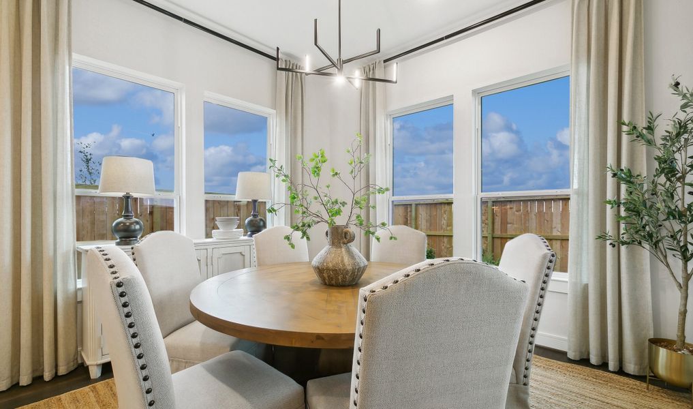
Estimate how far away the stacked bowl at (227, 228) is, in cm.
328.1
